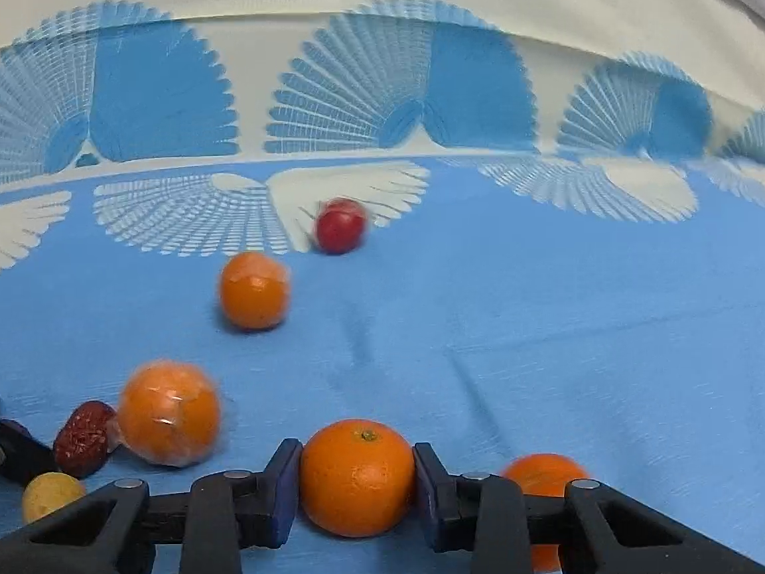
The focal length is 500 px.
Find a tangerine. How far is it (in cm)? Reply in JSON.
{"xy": [357, 476], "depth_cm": 12.3}
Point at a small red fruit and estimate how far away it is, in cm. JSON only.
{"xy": [340, 225], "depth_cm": 27.6}
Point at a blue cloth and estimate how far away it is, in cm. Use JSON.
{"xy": [627, 357], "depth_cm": 20.7}
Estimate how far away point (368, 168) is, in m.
0.401
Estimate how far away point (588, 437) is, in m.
0.170
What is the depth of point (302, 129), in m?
0.408
